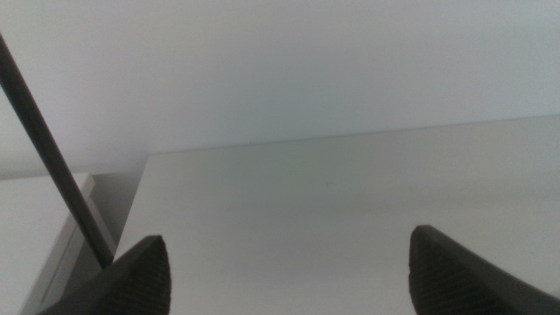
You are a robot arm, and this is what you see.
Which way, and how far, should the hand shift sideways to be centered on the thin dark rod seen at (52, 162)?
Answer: For the thin dark rod seen at (52, 162): 24.5 cm left.
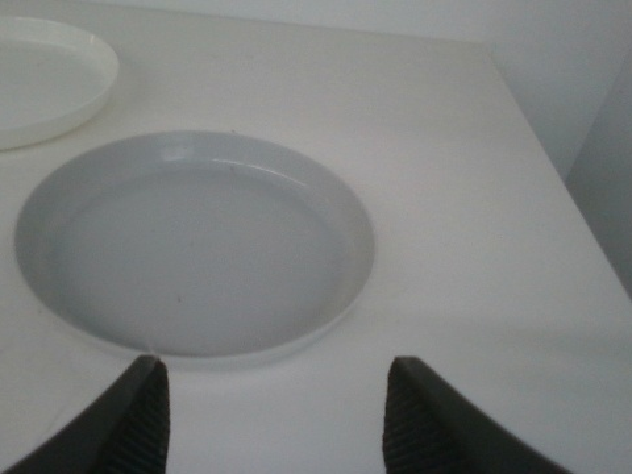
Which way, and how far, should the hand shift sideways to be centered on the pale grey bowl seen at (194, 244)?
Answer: For the pale grey bowl seen at (194, 244): 3.9 cm left.
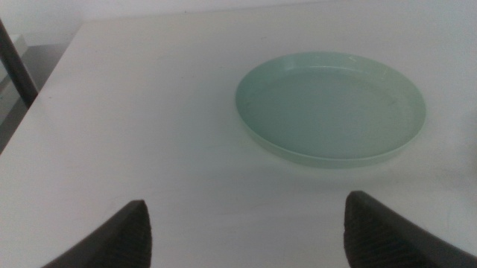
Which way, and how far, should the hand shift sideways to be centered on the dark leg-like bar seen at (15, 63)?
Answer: For the dark leg-like bar seen at (15, 63): 25.6 cm left.
